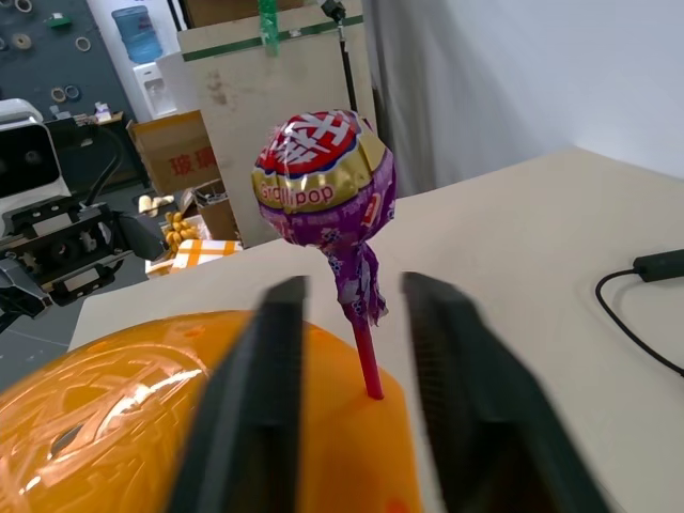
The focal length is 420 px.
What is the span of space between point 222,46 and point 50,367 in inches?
36.76

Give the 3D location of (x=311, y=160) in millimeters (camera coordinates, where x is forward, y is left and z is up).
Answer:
(89, 5, 20)

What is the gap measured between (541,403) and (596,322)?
383mm

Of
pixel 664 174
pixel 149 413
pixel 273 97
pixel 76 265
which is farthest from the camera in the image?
pixel 273 97

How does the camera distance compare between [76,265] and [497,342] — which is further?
[76,265]

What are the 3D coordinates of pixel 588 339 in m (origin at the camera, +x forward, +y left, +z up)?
(0.370, -0.224, -0.075)

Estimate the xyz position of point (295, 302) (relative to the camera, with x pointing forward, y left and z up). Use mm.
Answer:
(89, 9, -10)

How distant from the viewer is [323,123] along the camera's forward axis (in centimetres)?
9.4

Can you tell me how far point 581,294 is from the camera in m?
0.42

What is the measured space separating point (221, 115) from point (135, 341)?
92.9 cm

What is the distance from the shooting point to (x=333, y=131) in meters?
0.09

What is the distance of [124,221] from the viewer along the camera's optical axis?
0.26m

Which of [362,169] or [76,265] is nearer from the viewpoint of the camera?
[362,169]

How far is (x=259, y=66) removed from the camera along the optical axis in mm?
946

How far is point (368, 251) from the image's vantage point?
10.4 cm

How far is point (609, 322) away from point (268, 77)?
84.8 cm

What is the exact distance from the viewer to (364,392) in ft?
0.41

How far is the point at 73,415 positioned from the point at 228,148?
0.96m

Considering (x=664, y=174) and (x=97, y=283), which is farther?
(x=664, y=174)

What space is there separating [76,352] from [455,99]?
99.4cm

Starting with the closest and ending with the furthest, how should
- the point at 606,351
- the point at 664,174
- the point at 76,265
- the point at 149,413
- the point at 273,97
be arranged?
the point at 149,413, the point at 76,265, the point at 606,351, the point at 664,174, the point at 273,97

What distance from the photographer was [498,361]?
7.0 cm

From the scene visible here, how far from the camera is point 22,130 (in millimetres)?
230
